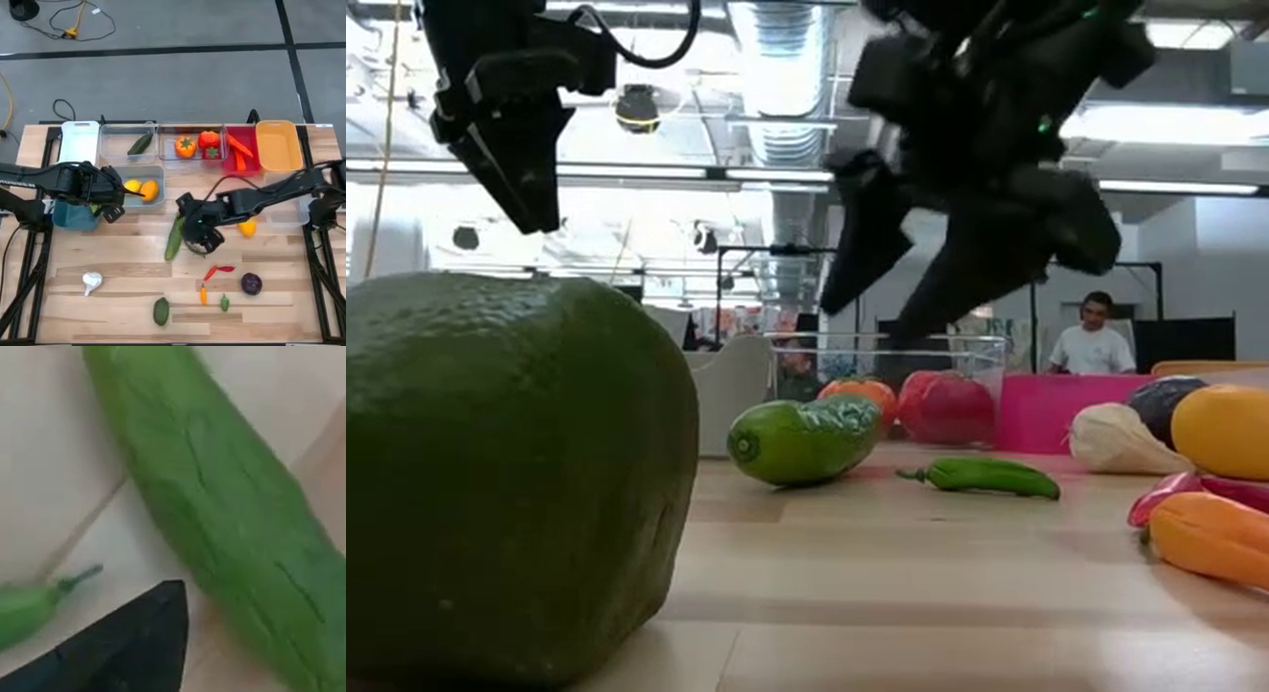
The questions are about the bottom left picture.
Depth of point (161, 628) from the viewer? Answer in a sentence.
Its depth is about 91 mm.
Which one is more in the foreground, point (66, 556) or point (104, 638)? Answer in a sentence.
It's point (104, 638).
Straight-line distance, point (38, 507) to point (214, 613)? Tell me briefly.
Somewhere around 65 mm.
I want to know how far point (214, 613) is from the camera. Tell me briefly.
181 mm or so.
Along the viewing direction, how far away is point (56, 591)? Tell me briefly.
Depth: 167 mm.
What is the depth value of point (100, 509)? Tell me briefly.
Approximately 177 mm.
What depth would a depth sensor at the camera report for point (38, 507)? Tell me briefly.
174 mm or so.
